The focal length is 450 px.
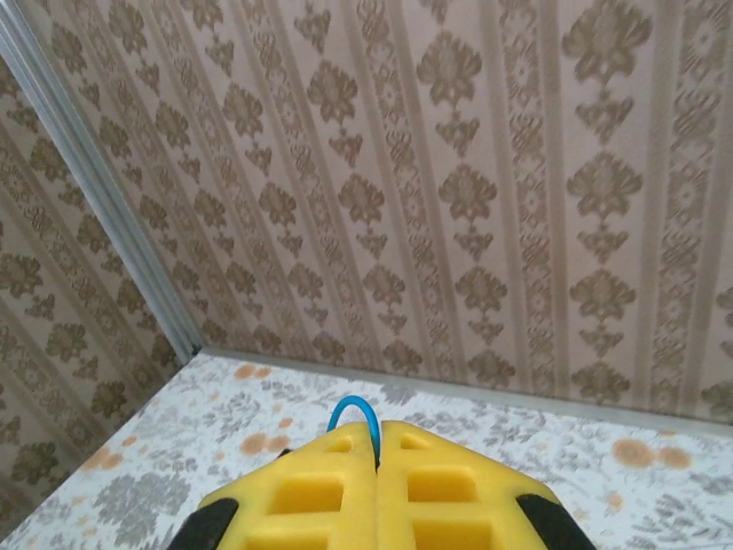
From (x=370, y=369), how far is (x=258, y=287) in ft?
0.790

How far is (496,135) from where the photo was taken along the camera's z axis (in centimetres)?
46.7

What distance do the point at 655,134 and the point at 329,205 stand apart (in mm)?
381

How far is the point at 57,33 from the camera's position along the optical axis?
65.0 cm

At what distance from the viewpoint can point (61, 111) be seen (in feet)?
2.338

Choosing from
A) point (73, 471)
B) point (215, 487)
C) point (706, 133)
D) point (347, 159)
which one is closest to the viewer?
point (706, 133)

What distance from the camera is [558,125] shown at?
43.6 centimetres

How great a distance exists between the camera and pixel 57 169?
73.1cm

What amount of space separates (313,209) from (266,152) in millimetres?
98

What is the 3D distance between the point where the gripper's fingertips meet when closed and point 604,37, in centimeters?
42.7

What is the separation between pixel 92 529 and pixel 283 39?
0.680m

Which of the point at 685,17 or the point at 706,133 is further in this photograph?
the point at 706,133

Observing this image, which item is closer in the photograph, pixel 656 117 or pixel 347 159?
pixel 656 117

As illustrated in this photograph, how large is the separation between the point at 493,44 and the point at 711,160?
0.225m

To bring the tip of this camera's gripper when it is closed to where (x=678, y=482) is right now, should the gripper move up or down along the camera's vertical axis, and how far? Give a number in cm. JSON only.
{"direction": "down", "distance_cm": 18.6}

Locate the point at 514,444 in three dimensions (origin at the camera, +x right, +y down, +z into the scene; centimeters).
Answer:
(18.1, 21.2, 55.7)

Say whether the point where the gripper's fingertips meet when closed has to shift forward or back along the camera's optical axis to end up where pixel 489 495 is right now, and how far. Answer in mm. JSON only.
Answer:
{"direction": "back", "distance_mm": 30}

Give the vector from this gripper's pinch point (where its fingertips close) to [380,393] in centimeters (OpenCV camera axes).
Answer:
(1.6, 14.7, 59.6)

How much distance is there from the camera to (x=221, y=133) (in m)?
0.624

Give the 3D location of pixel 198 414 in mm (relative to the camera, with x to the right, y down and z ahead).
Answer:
(-288, 235, 748)

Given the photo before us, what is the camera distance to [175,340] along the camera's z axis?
93.4cm

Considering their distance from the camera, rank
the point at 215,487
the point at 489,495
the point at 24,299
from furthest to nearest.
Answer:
the point at 24,299
the point at 215,487
the point at 489,495

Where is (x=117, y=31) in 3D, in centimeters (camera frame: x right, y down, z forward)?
(-34.4, -33.1, 60.3)

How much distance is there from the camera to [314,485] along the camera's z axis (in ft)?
0.236

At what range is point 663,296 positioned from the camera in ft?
1.581

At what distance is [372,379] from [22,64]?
2.362ft
